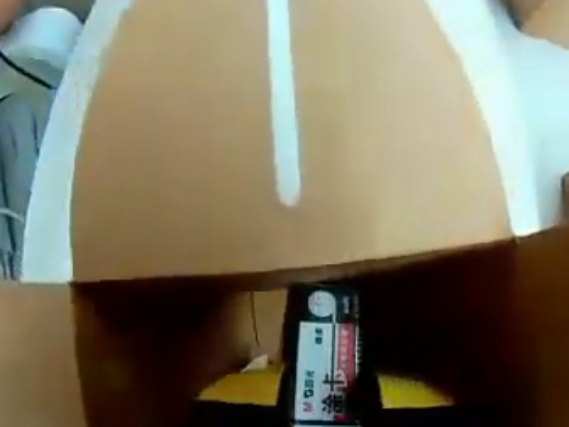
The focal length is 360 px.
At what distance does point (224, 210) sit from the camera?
2.45 inches

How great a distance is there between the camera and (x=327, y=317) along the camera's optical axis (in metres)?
0.121

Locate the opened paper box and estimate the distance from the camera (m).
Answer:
(290, 133), 0.063 m

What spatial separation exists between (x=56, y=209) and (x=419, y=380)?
6.76 inches

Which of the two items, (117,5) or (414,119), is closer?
(414,119)

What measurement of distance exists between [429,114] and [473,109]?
11mm

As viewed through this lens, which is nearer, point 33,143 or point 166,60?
point 166,60

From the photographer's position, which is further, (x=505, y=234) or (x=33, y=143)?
(x=33, y=143)

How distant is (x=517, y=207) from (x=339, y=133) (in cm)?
13.6

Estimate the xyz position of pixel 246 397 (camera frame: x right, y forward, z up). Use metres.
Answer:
(-0.012, 0.088, -0.050)

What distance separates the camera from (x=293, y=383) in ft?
0.346

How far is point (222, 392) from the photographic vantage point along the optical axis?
9.2 centimetres

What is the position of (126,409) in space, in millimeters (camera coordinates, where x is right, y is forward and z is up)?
(-39, 71, -47)

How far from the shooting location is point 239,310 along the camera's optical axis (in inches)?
5.36

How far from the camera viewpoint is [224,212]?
0.062m

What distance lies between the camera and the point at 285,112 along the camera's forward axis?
0.063 meters

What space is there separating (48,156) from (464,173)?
0.189m

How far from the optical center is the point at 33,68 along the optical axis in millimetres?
302
